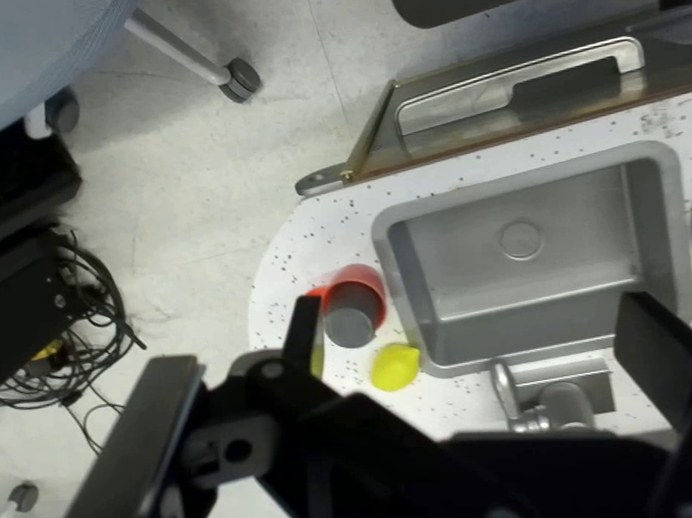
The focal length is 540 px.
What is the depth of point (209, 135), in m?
1.013
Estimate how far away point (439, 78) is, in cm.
73.9
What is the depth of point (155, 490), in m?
0.080
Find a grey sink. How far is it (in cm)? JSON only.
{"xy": [573, 244], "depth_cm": 52.3}
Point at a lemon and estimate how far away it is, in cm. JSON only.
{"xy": [395, 368], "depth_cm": 50.2}
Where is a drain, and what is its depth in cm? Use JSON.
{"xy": [520, 240], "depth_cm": 53.0}
